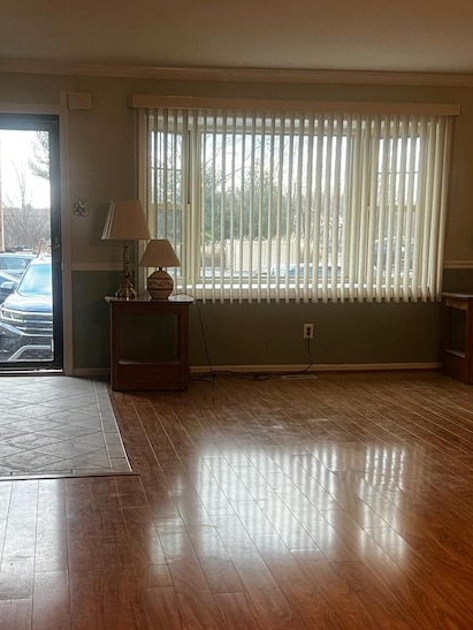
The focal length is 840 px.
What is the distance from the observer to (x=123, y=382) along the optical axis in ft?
20.5

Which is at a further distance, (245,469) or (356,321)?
(356,321)

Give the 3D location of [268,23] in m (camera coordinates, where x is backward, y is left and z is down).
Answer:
(-5.28, -0.19, -1.76)

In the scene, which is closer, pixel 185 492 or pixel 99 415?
pixel 185 492

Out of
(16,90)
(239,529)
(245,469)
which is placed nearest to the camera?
(239,529)

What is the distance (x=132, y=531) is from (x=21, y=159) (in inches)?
171

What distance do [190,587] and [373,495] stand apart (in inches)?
51.4

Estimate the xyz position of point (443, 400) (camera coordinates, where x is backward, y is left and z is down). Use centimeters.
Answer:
(-609, -149, 62)

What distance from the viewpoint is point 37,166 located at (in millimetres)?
6920

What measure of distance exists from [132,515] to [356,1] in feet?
9.98

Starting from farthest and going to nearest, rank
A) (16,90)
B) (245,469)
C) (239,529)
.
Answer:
(16,90), (245,469), (239,529)

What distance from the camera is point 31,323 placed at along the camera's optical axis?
713 cm

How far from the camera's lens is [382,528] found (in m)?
3.44

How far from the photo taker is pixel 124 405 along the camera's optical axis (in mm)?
5736

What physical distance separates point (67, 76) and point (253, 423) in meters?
3.21

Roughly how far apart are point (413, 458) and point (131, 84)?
3.85 meters

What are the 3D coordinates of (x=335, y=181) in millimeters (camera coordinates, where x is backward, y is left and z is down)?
(-7053, -811, -1090)

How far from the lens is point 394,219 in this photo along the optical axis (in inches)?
283

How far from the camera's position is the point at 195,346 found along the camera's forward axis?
698 centimetres

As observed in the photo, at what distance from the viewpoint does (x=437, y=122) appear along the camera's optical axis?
7186 mm

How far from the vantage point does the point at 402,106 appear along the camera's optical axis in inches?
278

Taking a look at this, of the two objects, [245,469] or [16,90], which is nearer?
[245,469]

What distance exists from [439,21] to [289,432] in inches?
103
